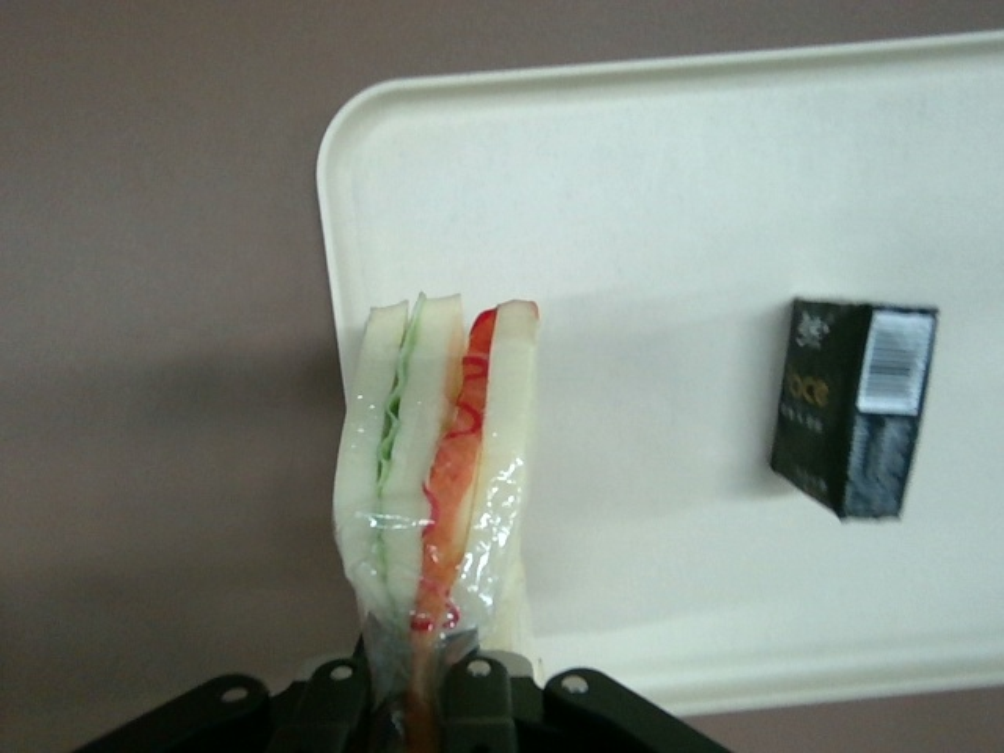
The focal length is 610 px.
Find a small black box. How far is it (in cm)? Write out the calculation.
Pixel: (854, 408)
Edges: (835, 513), (866, 303)
Apparent span = √((866 − 835)² + (513 − 303)²) = 212 px
Real span ≈ 7.1 cm
Depth = focal length × real span / apparent span = 610 × 7.1 / 212 = 20.4 cm
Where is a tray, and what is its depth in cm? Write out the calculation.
Pixel: (659, 203)
Edges: (656, 61), (709, 713)
Apparent span = √((709 − 656)² + (713 − 61)²) = 654 px
Real span ≈ 27.8 cm
Depth = focal length × real span / apparent span = 610 × 27.8 / 654 = 25.9 cm
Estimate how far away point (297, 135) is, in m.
0.235
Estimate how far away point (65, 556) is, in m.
0.260
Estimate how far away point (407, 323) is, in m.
0.146
